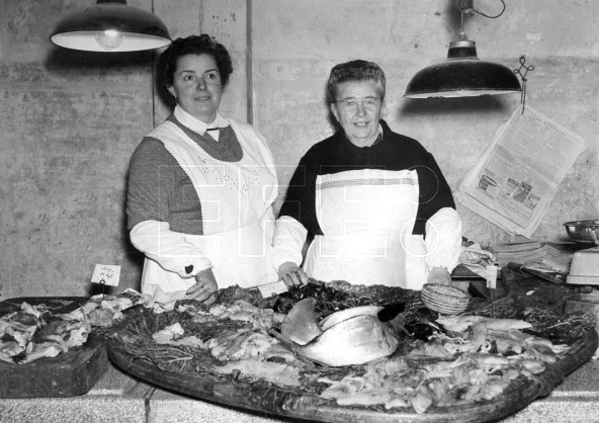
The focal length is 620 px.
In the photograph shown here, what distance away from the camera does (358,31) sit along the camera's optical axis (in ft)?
15.0

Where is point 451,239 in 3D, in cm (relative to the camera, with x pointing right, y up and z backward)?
(78, -14, -319)

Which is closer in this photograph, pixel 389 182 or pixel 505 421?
pixel 505 421

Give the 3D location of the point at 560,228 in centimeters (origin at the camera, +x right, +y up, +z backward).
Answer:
(196, -13, -469)

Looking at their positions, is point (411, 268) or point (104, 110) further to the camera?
point (104, 110)

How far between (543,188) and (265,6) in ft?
8.07

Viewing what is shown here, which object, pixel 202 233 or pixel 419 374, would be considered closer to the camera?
pixel 419 374

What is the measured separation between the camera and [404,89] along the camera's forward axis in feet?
15.1

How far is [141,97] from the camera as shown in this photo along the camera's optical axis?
462 centimetres

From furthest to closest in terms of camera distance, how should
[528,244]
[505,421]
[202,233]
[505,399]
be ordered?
[528,244], [202,233], [505,421], [505,399]

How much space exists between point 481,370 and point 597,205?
10.9 ft

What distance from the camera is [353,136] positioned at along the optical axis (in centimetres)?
337

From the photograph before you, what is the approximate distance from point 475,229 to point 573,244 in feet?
2.28

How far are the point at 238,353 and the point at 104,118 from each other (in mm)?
3080

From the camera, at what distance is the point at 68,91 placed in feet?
15.3

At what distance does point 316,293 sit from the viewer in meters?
2.63

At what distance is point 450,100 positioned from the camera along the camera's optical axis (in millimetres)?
4689

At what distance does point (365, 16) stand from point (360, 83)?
152 cm

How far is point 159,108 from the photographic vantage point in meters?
4.56

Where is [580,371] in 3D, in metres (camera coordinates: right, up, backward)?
(1.00, -0.57, -2.23)

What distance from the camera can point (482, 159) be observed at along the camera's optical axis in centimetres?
469

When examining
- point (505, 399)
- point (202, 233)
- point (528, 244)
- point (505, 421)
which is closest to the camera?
point (505, 399)

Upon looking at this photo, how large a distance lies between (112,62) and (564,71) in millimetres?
3327
